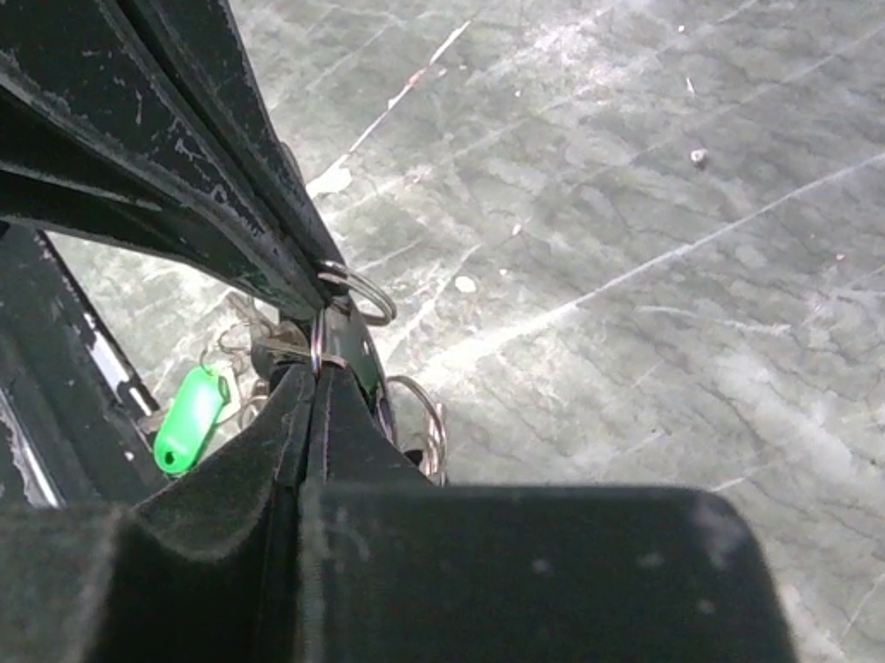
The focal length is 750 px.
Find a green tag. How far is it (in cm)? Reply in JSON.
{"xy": [200, 401], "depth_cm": 31.5}
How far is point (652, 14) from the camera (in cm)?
28.7
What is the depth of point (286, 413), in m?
0.11
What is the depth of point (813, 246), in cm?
24.0
